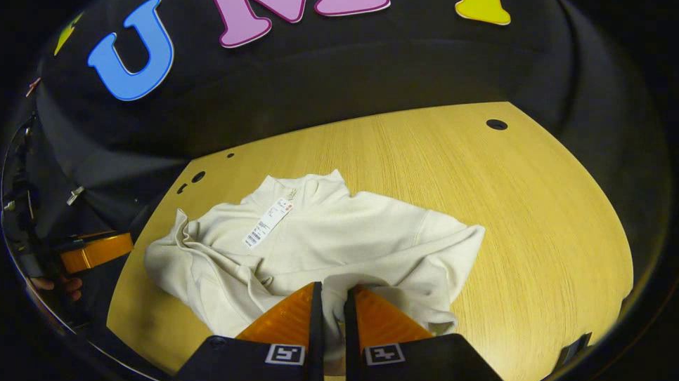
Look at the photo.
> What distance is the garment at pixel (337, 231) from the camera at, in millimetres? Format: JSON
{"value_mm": 339}
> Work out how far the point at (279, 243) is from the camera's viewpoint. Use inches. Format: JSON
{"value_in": 13.8}
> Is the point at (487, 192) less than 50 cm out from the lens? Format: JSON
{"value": true}
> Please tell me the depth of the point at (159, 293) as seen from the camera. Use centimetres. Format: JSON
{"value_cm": 29.6}
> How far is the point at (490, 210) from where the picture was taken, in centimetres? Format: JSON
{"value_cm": 29.7}
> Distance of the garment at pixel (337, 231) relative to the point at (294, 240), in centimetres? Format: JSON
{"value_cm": 7.2}
